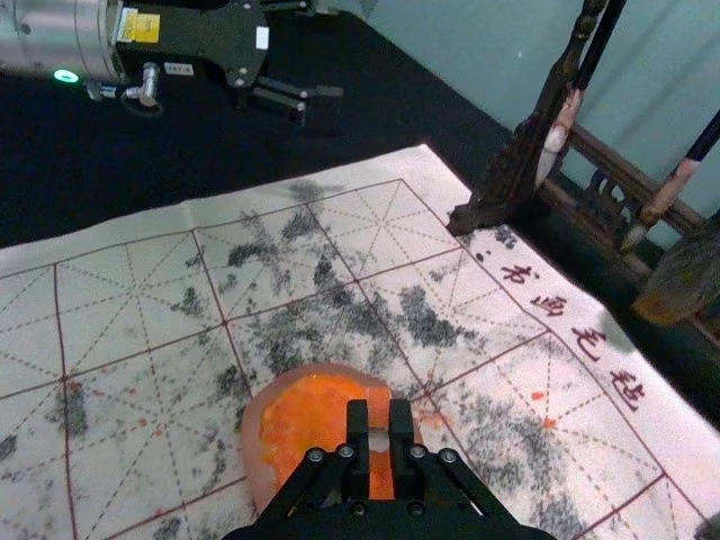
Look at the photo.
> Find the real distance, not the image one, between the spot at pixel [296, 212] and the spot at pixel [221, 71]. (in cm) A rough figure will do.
That's roughly 13 centimetres.
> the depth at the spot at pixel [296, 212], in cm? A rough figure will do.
About 38 centimetres.
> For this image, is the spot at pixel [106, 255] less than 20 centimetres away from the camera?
No
